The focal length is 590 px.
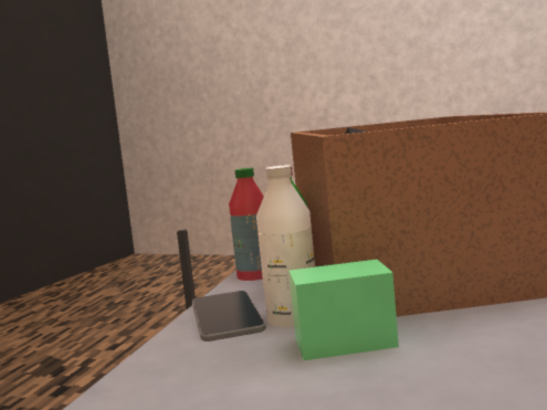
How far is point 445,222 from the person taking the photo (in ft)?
2.25

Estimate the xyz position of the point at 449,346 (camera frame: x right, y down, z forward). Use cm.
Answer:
(17.8, 14.3, 59.6)

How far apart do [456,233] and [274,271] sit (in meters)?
0.22

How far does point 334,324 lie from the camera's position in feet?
1.96

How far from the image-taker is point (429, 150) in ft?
2.20

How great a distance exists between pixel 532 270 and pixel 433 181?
0.16m

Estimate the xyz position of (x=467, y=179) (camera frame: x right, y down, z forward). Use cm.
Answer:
(22.7, -3.0, 67.9)

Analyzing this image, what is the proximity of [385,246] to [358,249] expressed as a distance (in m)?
0.03

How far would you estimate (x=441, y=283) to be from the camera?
694mm

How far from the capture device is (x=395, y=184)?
0.68 metres

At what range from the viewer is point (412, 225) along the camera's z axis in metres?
0.68

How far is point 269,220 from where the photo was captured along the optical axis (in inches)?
27.04

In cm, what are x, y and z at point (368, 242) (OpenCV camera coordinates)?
(11.1, 4.4, 68.2)

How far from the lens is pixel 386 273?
59.6 centimetres

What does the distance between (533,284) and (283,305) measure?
30.0 centimetres

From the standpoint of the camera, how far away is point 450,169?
67.6 centimetres
